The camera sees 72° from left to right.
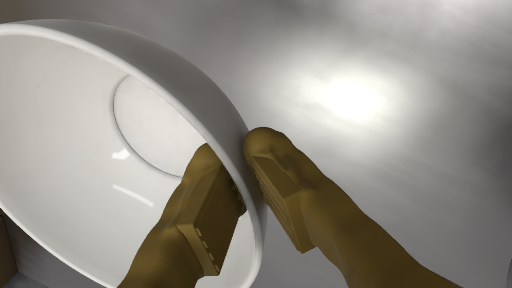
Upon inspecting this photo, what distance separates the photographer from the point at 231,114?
128 mm

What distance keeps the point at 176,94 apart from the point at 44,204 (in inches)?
5.56

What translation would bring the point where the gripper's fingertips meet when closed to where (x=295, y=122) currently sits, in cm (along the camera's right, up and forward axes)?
(4.3, 2.9, 21.1)

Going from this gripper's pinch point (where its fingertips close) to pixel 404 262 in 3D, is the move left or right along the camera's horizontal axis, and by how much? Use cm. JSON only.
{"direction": "right", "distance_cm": 3.3}

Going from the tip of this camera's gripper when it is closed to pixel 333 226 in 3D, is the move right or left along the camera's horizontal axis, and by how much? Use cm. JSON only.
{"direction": "right", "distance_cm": 2.3}

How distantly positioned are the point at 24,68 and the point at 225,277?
13.4 centimetres

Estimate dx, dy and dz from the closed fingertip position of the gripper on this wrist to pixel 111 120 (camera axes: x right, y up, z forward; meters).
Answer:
(-0.079, 0.022, 0.069)

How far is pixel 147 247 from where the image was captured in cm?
9.6

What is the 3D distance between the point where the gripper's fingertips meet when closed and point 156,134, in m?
0.09

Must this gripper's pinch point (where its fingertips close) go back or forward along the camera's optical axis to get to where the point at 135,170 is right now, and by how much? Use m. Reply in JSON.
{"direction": "forward", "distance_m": 0.082}

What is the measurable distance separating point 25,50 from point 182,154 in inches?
3.57

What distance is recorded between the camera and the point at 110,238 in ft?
0.69

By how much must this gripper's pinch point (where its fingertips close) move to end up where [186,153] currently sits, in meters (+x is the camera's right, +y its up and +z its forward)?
(-0.036, 0.003, 0.069)

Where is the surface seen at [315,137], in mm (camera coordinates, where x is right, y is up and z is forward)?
(59, 6, 349)

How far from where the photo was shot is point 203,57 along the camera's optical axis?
338 millimetres

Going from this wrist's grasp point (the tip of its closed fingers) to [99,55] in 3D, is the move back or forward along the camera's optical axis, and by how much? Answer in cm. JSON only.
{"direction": "back", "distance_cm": 3.1}

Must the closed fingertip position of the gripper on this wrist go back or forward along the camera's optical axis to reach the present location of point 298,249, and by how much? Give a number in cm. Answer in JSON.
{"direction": "back", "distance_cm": 3.2}

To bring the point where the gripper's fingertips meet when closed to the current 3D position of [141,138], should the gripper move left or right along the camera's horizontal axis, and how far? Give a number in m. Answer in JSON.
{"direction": "left", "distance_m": 0.064}

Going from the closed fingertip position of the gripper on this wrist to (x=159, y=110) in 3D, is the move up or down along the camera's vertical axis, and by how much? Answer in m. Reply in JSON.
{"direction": "up", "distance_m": 0.026}

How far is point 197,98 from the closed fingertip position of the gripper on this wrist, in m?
0.04
